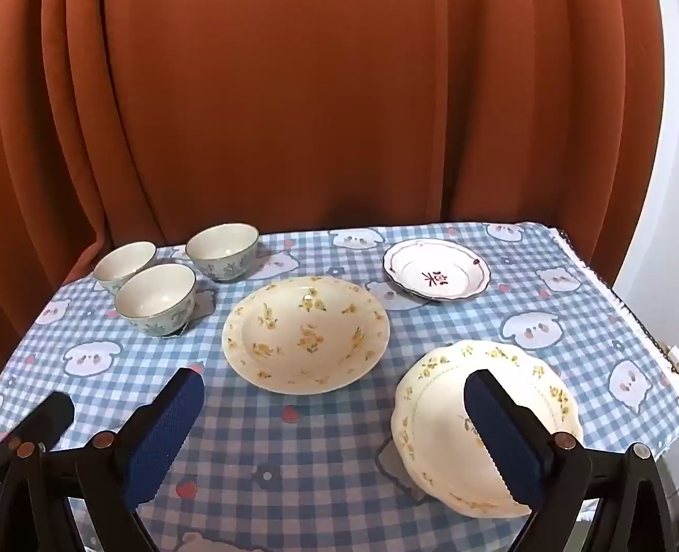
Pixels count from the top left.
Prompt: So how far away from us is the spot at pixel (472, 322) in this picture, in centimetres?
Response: 42.4 centimetres

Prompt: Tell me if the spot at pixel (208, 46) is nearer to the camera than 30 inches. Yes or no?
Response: Yes

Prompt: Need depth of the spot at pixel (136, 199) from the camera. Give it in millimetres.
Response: 532 millimetres

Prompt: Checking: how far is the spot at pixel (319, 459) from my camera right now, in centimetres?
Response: 27.0 centimetres

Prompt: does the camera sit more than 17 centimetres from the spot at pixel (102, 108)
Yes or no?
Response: Yes

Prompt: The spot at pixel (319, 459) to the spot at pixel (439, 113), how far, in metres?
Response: 0.563 metres

